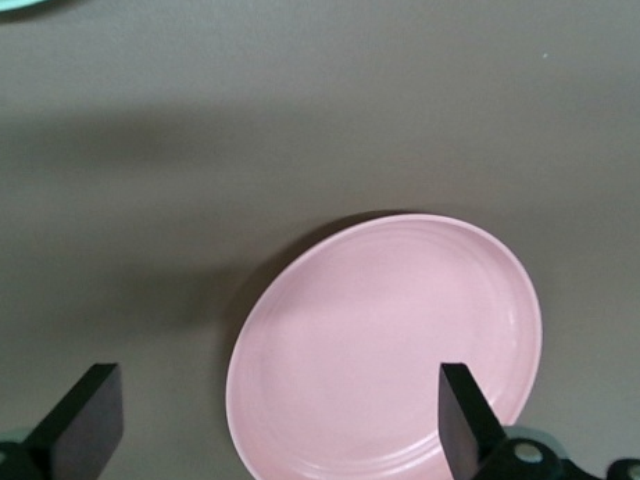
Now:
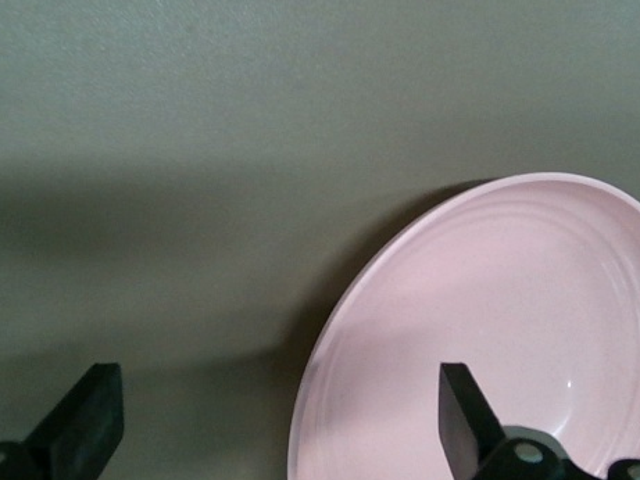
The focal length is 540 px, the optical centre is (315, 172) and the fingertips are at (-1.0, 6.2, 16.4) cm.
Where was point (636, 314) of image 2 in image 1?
[498, 314]
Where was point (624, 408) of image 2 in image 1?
[484, 375]
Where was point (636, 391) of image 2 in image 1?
[494, 365]
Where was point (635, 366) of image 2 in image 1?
[495, 350]
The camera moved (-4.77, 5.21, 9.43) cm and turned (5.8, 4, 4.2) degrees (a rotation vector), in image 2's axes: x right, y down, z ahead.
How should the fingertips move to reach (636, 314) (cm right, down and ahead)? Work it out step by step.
In image 1: (498, 314)
Lens distortion: small
Without the rotation = (498, 314) rotated by (-5.8, -4, -4.2) degrees = (474, 358)
Shift in x = 474 − 636 = -162 px
Pixels from centre = 474 − 315 = 159 px
Depth = (focal length × move right − pixels from centre × move ahead) ÷ shift = (540 × (-4.77) − 159 × 9.43) ÷ (-162) = (-2575.8 − 1499.37) ÷ (-162) = -4075.17 ÷ (-162) = 25.2 cm
Right of the camera ≈ 15.2 cm
Down from the camera ≈ 6.7 cm
Offset = (right, down, depth) − fingertips = (15.2, 6.7, 25.2) − (-1.0, 6.2, 16.4) = (16.2, 0.5, 8.8) cm
Between the fingers? no
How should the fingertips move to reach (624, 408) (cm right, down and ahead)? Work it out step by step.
In image 1: (484, 375)
Lens distortion: small
Without the rotation = (484, 375) rotated by (-5.8, -4, -4.2) degrees = (466, 423)
Shift in x = 466 − 624 = -158 px
Pixels from centre = 466 − 315 = 151 px
Depth = (focal length × move right − pixels from centre × move ahead) ÷ shift = (540 × (-4.77) − 151 × 9.43) ÷ (-158) = (-2575.8 − 1423.93) ÷ (-158) = -3999.73 ÷ (-158) = 25.3 cm
Right of the camera ≈ 14.7 cm
Down from the camera ≈ 11.2 cm
Offset = (right, down, depth) − fingertips = (14.7, 11.2, 25.3) − (-1.0, 6.2, 16.4) = (15.7, 5.0, 8.9) cm
Between the fingers? no
